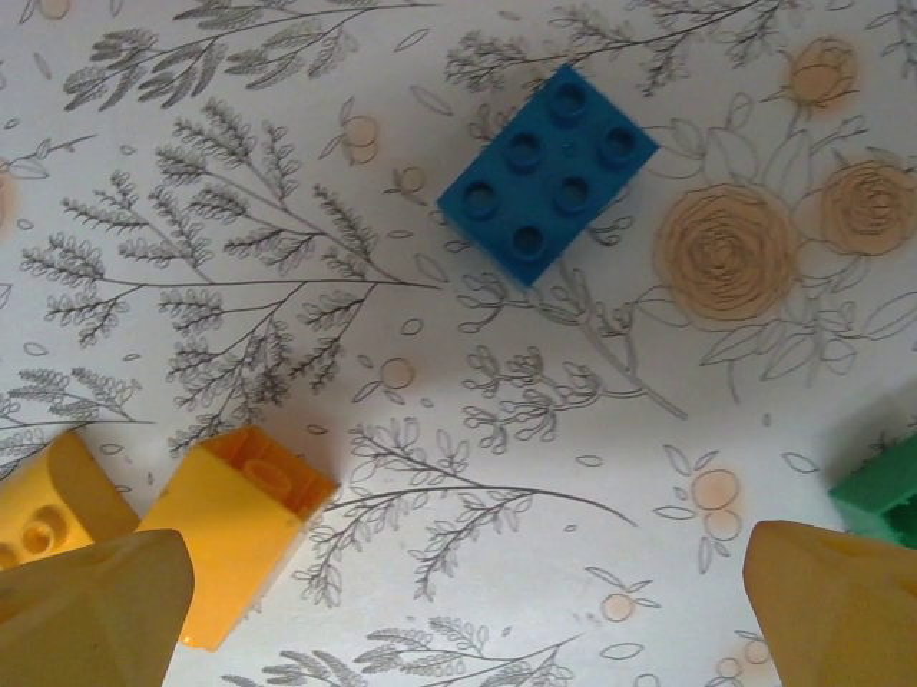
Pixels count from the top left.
> What's the z-distance of the green lego at (881, 493) from the camera, in inches?
5.3 inches.
> From the tips of the fingers, how far forward along the approach axis is the blue lego at (546, 159), in inches?
2.9 inches.
> Q: lateral offset of the green lego at (881, 493) from the end effector's fingertips. I need it in inches.
Right by 4.0 inches.
> hand lined up w/ the blue lego at (546, 159) to within 1 inch? Answer yes or no.
No.
